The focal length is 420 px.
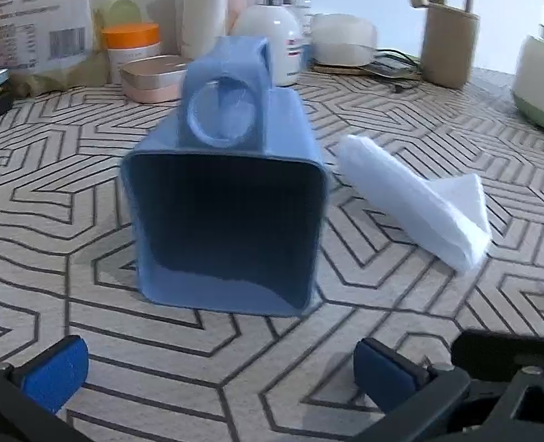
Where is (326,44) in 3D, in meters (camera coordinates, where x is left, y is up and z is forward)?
(-0.071, 0.214, 0.474)

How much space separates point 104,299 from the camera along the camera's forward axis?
0.170 metres

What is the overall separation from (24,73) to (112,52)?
0.319 feet

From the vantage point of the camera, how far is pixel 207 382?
0.144 meters

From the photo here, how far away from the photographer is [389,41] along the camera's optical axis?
0.616 meters

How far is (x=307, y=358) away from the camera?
0.517 feet

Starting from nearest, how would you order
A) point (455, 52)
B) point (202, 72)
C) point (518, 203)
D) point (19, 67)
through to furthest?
1. point (202, 72)
2. point (518, 203)
3. point (19, 67)
4. point (455, 52)

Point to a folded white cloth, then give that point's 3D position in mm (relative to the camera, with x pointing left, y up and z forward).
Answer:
(418, 197), at (-83, 14, 224)

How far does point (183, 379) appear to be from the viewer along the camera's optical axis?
0.470 feet

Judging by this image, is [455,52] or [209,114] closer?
[209,114]

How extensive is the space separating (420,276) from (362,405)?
0.277ft

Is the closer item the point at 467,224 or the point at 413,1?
the point at 467,224

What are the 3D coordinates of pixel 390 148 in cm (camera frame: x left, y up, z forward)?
(-9.6, 5.8, 32.4)

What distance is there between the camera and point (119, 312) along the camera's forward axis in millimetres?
166

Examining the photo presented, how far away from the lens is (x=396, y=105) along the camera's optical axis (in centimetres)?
41.6

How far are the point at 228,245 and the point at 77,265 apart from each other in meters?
0.074

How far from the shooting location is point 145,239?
168 millimetres

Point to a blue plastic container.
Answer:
(229, 214)

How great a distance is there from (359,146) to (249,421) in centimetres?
16.1
